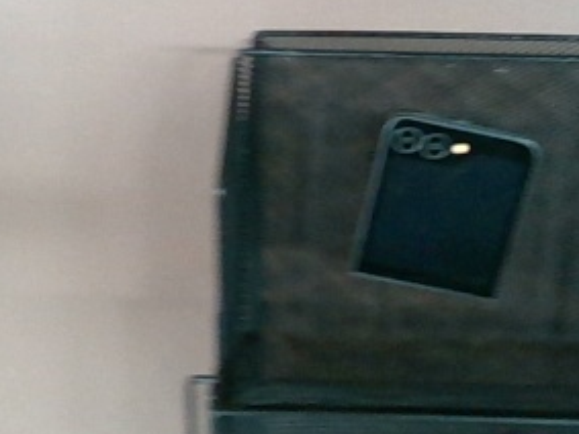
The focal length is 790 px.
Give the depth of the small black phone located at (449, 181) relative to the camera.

36.9 cm

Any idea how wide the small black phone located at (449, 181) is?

7.1 cm

